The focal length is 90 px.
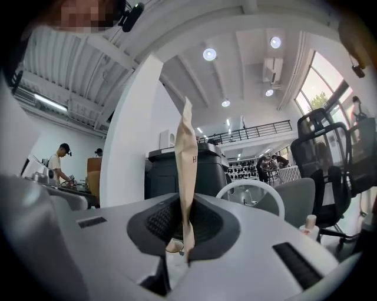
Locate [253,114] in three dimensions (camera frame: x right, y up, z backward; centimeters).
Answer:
(422.3, 228.9, -475.6)

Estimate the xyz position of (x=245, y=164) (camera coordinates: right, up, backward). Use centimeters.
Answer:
(372.0, -99.4, -516.1)

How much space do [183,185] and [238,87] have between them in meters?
6.213

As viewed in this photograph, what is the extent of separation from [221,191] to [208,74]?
5.504 meters

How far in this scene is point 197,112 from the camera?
21.079ft

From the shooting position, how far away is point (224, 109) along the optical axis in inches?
219.08

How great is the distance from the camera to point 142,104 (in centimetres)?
61.9

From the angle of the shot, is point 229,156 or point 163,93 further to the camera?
point 229,156

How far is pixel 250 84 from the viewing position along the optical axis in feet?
12.380

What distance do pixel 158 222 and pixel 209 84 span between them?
5.882m

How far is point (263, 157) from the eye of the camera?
3.435 m

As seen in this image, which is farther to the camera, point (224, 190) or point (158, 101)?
point (158, 101)

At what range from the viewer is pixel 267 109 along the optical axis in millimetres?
4229

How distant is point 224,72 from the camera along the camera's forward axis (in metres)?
3.528

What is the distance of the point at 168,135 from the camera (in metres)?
1.998

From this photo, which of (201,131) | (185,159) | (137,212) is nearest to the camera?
(137,212)

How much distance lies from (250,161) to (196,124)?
4689 mm
